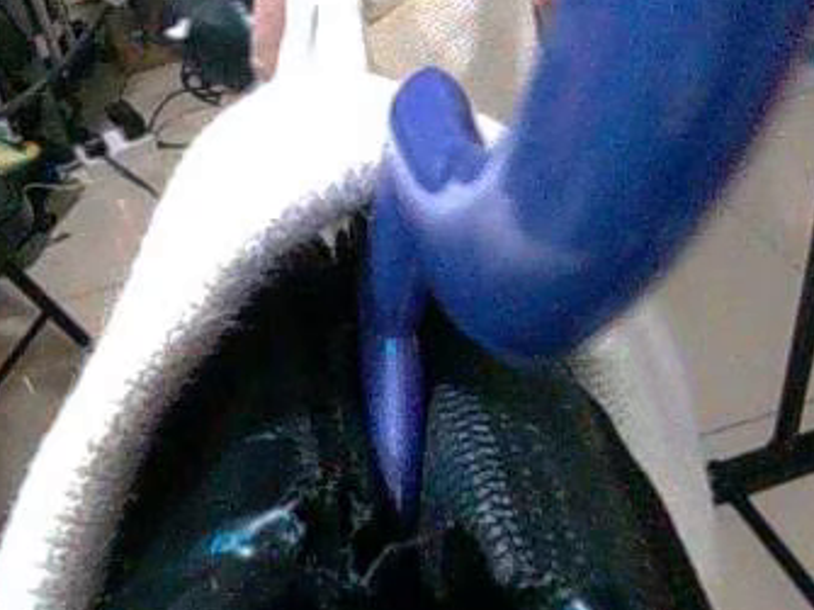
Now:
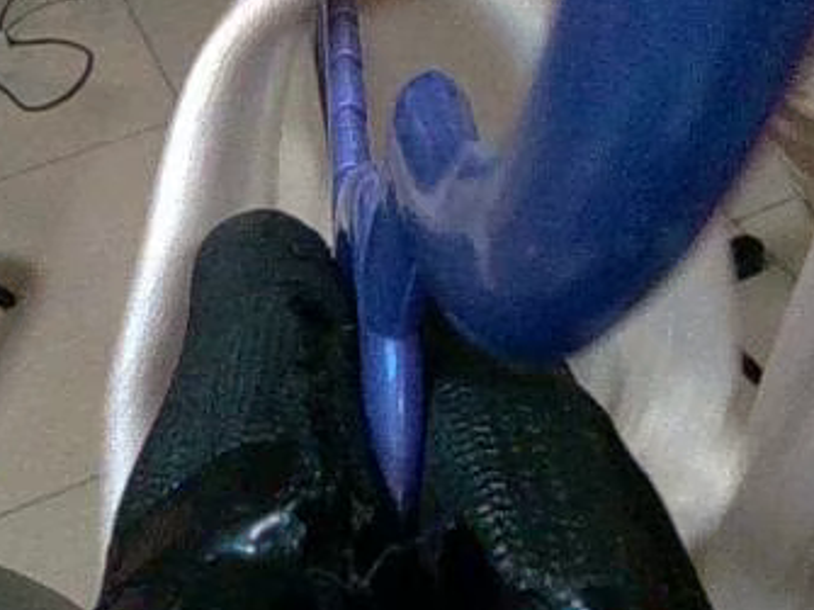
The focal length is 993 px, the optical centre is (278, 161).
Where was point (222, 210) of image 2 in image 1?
hidden
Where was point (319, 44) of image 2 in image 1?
hidden
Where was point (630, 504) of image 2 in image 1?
on the gripper
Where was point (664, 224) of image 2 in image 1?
on the gripper
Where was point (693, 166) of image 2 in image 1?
on the gripper
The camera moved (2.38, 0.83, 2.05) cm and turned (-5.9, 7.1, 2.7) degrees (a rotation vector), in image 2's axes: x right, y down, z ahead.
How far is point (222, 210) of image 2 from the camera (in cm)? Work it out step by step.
Match in image 1: hidden, so can't triangulate
Depth ≈ 11.2 cm
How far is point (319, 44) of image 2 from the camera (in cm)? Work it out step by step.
Match in image 1: hidden, so can't triangulate
Depth ≈ 11.4 cm
